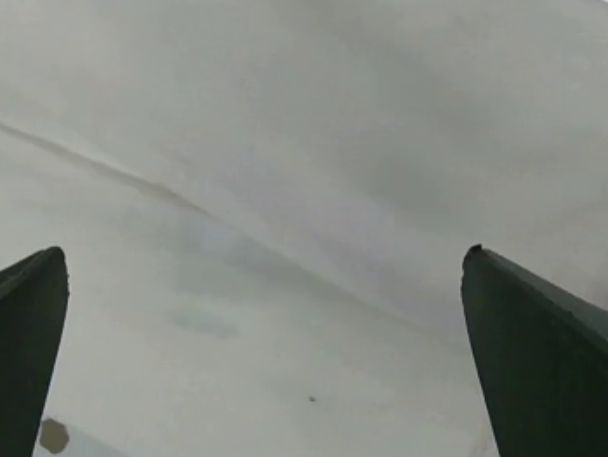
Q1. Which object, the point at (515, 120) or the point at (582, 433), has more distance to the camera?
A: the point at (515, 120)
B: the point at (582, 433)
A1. A

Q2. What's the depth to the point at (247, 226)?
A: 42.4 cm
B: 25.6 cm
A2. B

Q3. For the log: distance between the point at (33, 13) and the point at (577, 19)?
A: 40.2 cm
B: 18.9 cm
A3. B

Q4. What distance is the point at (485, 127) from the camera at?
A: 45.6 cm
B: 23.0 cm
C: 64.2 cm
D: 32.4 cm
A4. B

